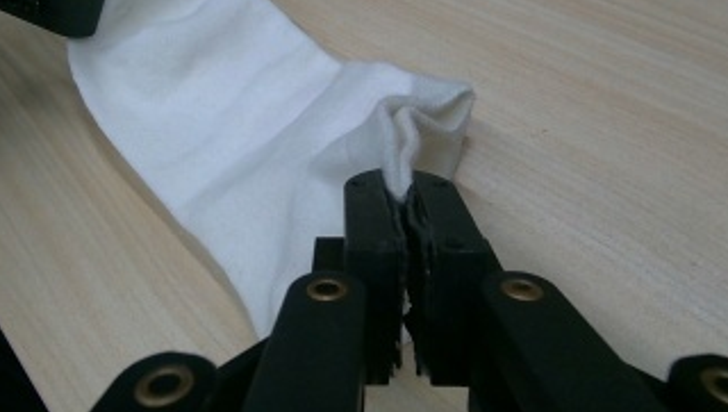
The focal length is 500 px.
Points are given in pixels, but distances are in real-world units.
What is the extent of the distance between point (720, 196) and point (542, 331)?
0.109 m

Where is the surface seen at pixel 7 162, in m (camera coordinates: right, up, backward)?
(-0.147, 0.018, -0.199)

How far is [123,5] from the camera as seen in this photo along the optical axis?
18.1 centimetres

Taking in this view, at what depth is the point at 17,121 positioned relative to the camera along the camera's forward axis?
0.209 metres

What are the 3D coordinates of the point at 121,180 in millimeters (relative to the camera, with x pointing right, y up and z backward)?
(-91, 9, -183)

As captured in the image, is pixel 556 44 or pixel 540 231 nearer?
pixel 540 231

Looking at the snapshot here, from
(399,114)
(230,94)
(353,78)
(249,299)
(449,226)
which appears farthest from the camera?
(230,94)

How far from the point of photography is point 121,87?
186 mm

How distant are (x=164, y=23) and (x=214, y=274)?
102 mm

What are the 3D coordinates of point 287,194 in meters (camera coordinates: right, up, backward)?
(-0.023, 0.004, -0.149)

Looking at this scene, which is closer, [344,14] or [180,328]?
[180,328]

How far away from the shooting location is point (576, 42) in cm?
17.1

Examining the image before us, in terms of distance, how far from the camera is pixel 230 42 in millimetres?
188

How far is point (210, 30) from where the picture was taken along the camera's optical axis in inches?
7.37

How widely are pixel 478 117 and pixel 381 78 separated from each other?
0.038 m

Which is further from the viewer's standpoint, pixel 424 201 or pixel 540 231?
pixel 540 231

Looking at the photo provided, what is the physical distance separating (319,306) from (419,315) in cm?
2.1

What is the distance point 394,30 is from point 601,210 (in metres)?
0.100

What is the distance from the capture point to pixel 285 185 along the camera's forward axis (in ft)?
0.500

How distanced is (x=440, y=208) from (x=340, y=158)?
0.143ft

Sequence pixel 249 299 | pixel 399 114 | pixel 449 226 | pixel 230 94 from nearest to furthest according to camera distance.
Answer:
pixel 449 226 → pixel 399 114 → pixel 249 299 → pixel 230 94

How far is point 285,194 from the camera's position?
15.0 cm

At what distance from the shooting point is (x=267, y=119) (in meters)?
0.175
